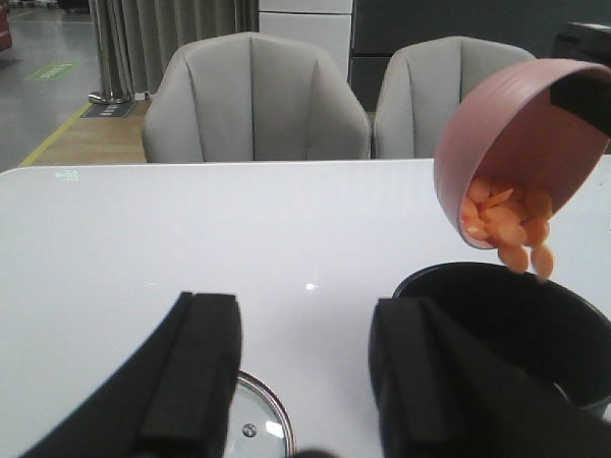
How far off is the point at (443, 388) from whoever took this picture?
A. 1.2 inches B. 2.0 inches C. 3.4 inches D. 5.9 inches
C.
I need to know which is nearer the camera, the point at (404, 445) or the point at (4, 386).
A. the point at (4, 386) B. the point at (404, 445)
B.
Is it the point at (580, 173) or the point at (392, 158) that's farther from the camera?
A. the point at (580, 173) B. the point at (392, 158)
B.
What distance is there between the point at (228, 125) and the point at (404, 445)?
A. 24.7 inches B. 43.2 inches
B.
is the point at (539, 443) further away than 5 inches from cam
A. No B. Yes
A.
